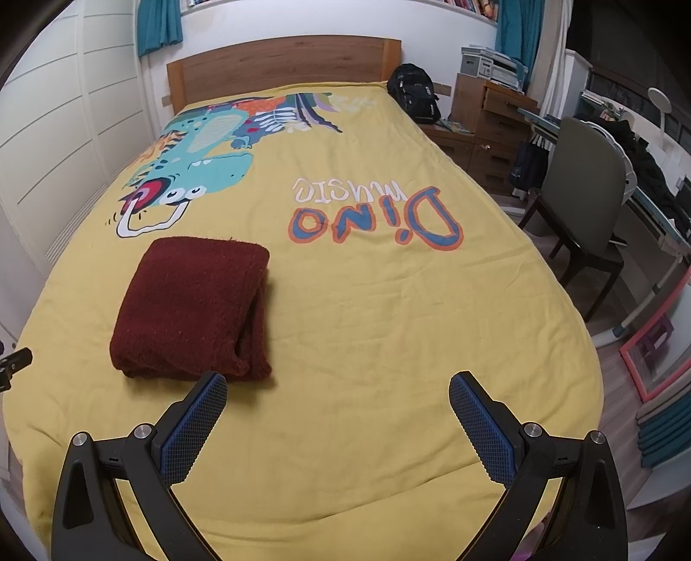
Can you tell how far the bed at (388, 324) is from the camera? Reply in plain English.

14.5 inches, roughly.

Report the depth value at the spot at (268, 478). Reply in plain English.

9.3 inches.

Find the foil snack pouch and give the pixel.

I don't see a foil snack pouch.

